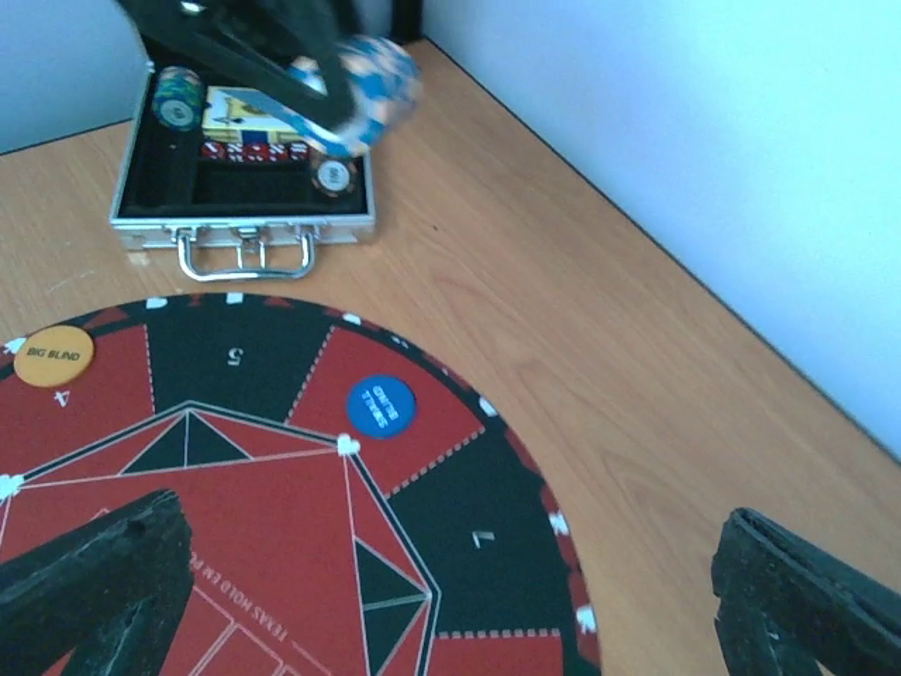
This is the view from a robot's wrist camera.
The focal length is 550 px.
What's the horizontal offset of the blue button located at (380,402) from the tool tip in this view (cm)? left by 5.5 centimetres
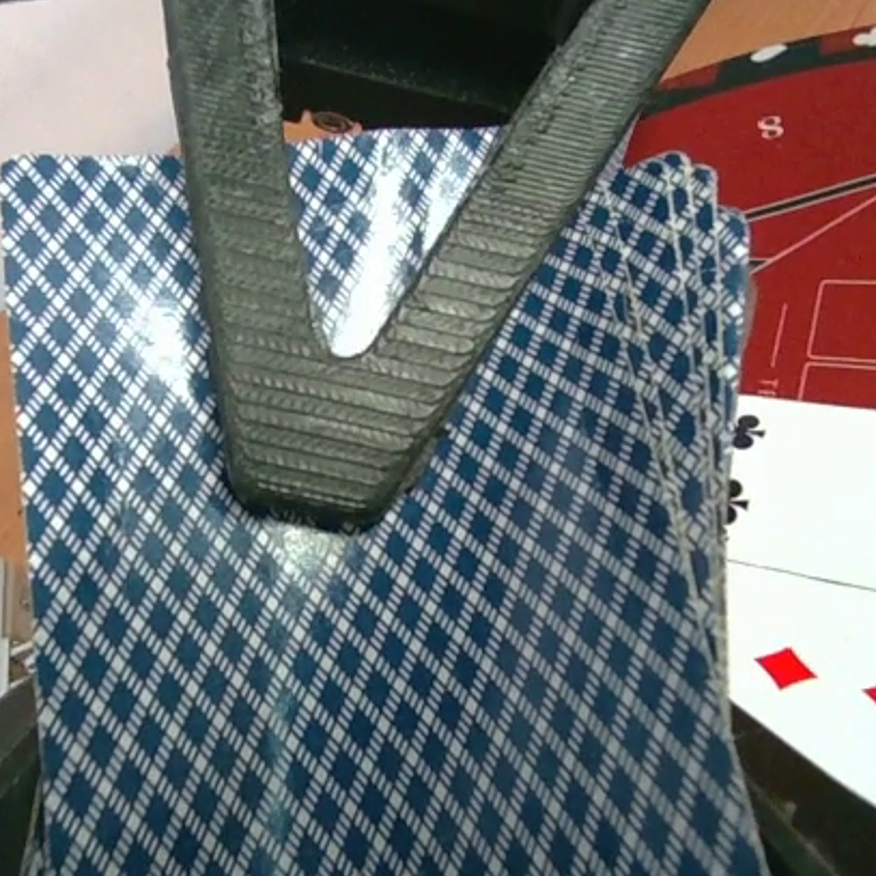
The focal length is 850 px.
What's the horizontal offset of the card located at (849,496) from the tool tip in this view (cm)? right by 14.9 centimetres
